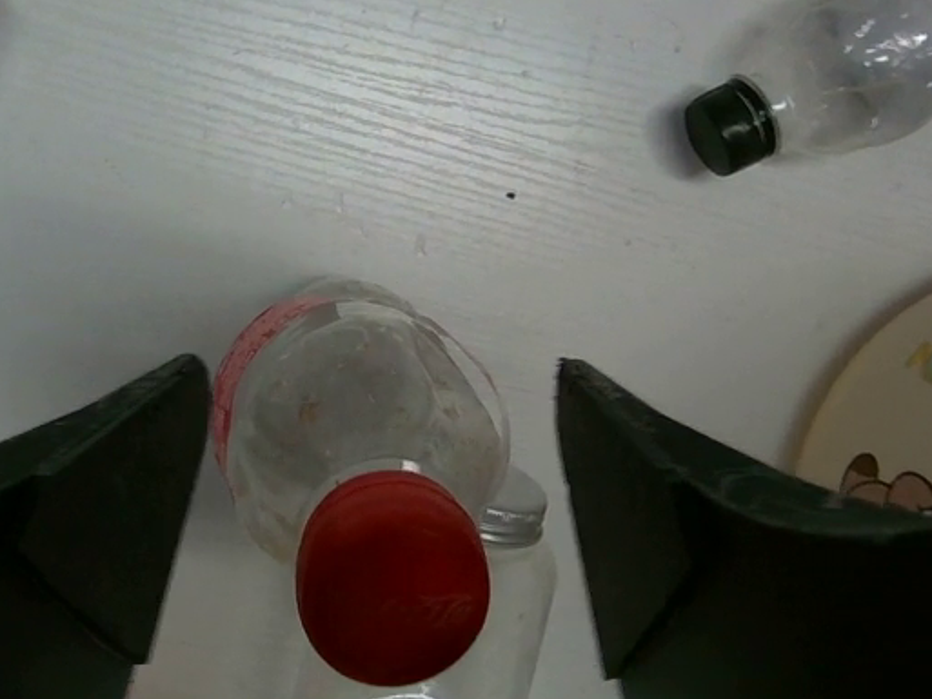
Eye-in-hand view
| the black cap at (731,124) approach-axis distance ahead of gripper | 0.113 m |
| the bottle at (896,46) distance from fingertips | 0.197 m |
| fingertip-to-black cap at (731,124) lateral offset | 0.114 m right |
